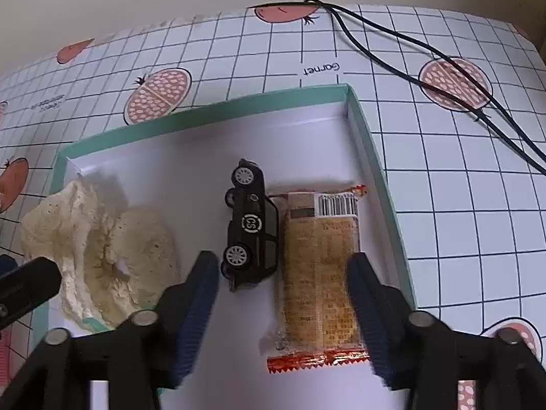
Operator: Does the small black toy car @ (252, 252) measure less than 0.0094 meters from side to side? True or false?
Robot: false
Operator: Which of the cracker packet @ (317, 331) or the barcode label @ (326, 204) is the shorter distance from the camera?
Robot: The cracker packet, I think.
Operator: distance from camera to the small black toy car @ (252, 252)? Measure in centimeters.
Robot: That's 13.9 centimeters.
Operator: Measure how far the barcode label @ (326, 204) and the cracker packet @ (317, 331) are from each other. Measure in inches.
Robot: That's roughly 2.3 inches.
